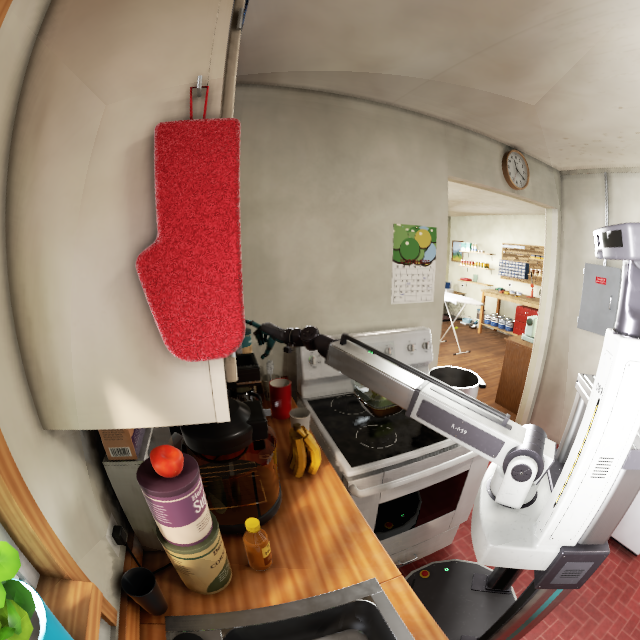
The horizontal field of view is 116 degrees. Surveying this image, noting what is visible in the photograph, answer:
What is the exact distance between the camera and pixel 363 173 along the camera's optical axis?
4.887 feet

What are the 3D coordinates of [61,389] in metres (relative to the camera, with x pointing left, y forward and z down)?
(0.375, 0.346, 0.101)

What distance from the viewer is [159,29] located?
27.2 centimetres

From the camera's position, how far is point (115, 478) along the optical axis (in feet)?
1.736

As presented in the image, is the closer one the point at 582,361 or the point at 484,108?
the point at 484,108

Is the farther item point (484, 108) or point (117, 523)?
point (484, 108)

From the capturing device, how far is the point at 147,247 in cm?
33.6

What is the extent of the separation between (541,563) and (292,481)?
2.575ft

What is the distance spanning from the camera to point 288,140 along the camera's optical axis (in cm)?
133.4

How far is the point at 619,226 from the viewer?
1.009 feet

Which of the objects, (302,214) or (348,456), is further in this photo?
(302,214)

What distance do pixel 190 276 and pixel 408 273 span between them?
4.945 ft

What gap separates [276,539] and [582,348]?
8.923ft

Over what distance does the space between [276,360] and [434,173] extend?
1.370 metres

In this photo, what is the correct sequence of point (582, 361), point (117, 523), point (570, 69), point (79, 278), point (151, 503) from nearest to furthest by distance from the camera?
1. point (79, 278)
2. point (151, 503)
3. point (117, 523)
4. point (570, 69)
5. point (582, 361)

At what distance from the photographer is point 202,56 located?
1.009 feet

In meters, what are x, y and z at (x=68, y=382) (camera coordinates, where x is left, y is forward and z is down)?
(0.360, 0.349, 0.090)

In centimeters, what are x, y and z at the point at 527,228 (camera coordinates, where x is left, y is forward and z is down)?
(-398.7, 502.4, -175.8)

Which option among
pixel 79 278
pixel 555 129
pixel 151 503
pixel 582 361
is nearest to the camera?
pixel 79 278

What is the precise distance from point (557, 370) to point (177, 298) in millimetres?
3070

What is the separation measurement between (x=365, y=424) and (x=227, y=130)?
3.945ft

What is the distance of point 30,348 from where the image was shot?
1.044 feet

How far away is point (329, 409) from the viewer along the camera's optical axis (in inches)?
55.35
